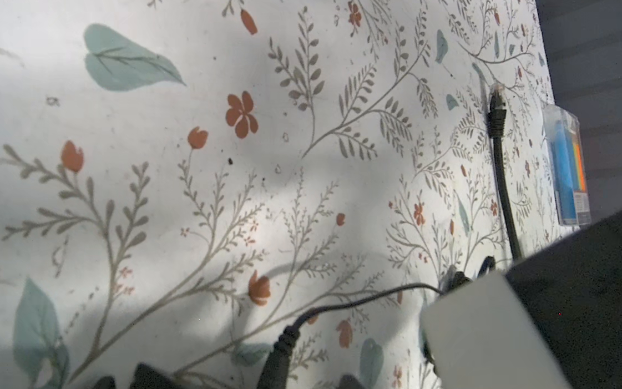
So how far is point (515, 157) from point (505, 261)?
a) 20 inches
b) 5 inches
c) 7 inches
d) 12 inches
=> b
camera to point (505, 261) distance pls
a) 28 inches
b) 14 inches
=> b
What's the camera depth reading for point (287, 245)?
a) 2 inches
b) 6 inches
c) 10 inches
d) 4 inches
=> b
